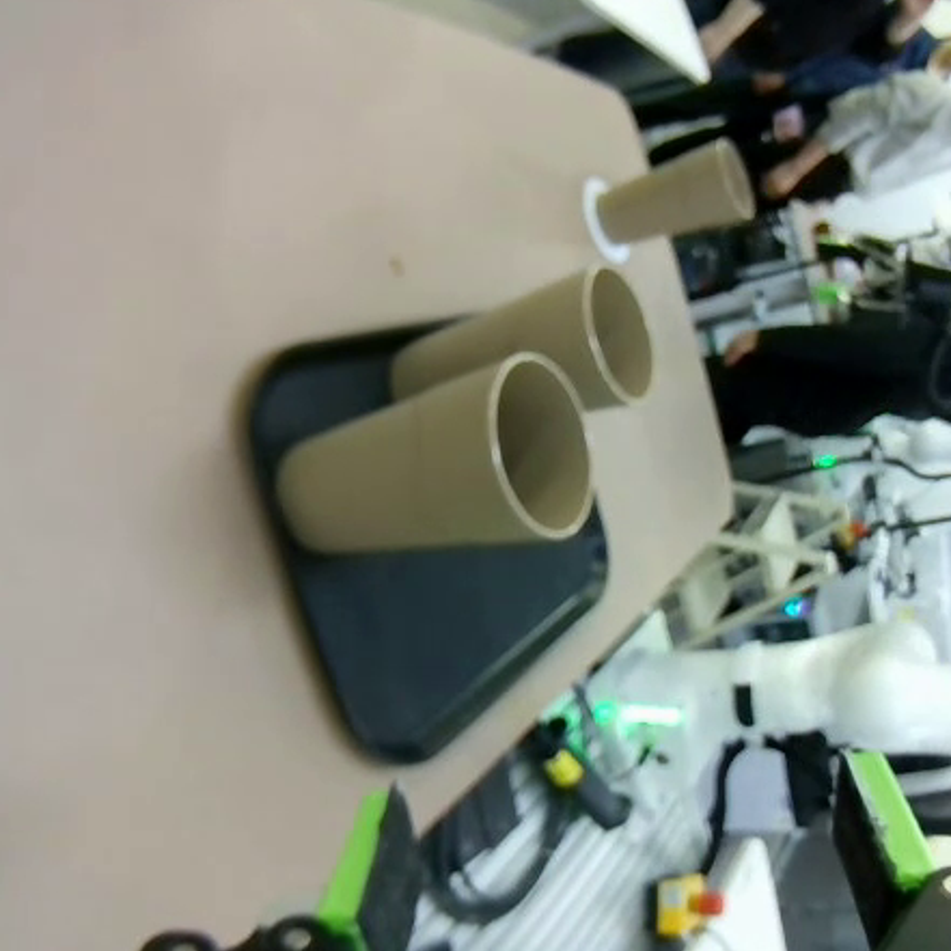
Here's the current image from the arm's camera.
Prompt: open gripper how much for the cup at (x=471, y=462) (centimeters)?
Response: 7.4

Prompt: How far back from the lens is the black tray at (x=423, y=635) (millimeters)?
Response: 499

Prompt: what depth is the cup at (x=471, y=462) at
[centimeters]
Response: 33.2

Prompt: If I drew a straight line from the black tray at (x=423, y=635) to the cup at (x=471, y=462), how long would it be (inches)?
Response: 8.0

